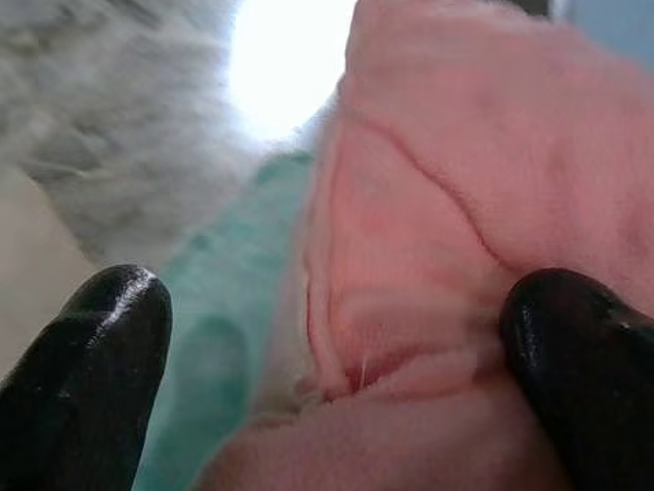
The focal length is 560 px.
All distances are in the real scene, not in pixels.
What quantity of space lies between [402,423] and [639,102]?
3.58 inches

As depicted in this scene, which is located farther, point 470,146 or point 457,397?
point 470,146

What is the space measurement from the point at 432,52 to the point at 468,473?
97 millimetres

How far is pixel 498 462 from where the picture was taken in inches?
3.23

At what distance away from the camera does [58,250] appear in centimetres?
58.8

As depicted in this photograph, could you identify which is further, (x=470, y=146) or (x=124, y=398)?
(x=470, y=146)

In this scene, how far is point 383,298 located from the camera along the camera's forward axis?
0.335 ft

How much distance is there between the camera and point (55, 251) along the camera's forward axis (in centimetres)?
58.5

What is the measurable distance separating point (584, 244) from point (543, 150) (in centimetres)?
2.1

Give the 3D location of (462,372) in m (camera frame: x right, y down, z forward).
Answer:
(0.023, 0.021, 0.094)

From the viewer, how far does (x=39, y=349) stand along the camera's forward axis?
0.070 meters

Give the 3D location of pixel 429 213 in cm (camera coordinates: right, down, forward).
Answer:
(2.0, -0.6, 11.0)

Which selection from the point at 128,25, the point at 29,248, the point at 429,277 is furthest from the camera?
the point at 128,25

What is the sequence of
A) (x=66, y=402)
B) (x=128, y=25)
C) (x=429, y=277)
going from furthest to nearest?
(x=128, y=25), (x=429, y=277), (x=66, y=402)

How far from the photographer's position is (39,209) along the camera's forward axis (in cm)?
60.8

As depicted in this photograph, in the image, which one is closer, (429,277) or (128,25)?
(429,277)

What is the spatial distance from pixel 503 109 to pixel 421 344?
0.055 m

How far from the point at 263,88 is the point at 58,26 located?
1.215 feet

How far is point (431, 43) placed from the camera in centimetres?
13.9

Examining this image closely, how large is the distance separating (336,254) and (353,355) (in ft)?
0.067

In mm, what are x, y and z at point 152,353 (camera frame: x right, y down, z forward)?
(-29, 18, 91)

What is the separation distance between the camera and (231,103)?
3.187ft

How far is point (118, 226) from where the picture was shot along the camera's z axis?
2.144 ft
